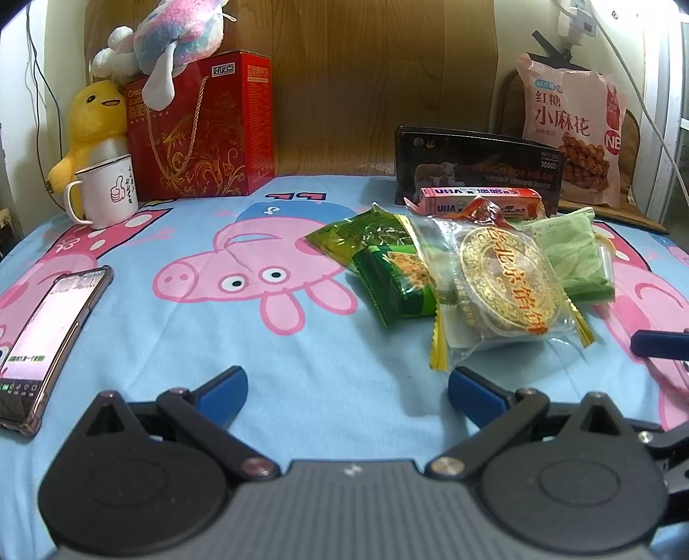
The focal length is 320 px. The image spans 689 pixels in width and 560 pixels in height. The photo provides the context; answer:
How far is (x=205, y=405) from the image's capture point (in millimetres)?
97

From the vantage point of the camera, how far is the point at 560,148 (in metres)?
0.38

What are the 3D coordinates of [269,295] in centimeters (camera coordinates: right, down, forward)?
(-5.3, -0.1, 20.2)

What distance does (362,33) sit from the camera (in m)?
0.36

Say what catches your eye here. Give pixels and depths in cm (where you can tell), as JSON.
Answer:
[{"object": "cartoon-pig cloth", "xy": [301, 353], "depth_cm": 16.2}, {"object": "clear mooncake packet", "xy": [500, 293]}, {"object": "phone", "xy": [47, 344]}, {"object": "dark green packet", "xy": [396, 279], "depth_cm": 18.1}, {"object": "red gift box", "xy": [206, 129], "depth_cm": 34.1}, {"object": "white mug", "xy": [107, 189], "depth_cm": 29.7}]

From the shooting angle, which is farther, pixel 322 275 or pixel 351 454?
pixel 322 275

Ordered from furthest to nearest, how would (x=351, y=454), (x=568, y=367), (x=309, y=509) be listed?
(x=568, y=367) > (x=351, y=454) > (x=309, y=509)

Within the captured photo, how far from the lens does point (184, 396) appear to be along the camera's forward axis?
0.300ft

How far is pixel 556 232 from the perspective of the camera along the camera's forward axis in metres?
0.20

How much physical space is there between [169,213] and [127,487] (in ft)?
1.21

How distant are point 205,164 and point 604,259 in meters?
0.45

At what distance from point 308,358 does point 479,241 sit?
0.366ft

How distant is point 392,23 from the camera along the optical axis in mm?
344

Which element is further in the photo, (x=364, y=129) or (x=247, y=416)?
(x=364, y=129)

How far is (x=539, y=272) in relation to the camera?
0.16m

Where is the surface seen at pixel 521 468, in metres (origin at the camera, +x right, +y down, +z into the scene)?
(0.036, 0.036, 0.054)

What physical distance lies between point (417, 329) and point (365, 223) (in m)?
0.12

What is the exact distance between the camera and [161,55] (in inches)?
10.14
